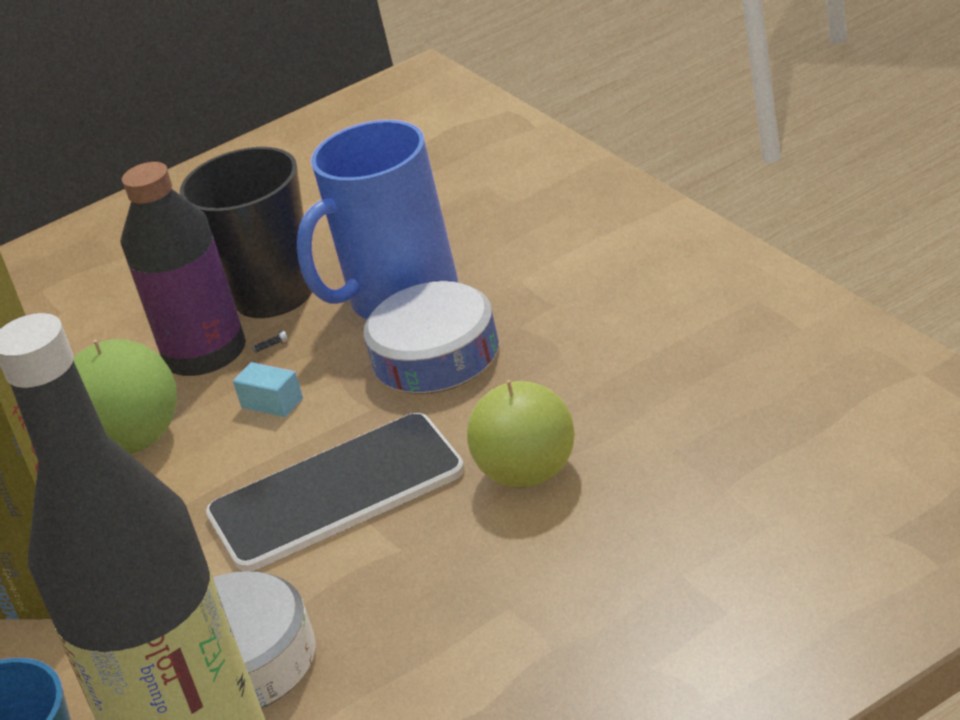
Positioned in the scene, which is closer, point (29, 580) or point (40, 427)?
point (40, 427)

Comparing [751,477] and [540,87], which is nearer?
[751,477]

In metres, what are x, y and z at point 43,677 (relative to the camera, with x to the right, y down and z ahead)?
(-0.218, 0.159, 0.974)

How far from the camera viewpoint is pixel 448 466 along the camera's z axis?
3.858 feet

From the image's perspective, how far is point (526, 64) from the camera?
3.401 m

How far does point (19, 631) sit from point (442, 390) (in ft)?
0.993

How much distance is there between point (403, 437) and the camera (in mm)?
1208

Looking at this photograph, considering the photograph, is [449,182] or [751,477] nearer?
[751,477]

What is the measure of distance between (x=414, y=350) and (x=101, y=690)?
0.393m

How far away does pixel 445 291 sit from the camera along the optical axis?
1.284 metres

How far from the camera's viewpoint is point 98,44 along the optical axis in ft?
5.329

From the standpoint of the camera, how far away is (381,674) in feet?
3.456

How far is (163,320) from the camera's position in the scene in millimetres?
1301

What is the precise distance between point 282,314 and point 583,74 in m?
2.041

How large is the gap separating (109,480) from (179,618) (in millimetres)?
76

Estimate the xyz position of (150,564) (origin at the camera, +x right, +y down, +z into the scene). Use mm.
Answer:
(-146, 91, 865)

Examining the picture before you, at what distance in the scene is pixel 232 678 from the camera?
0.928 metres
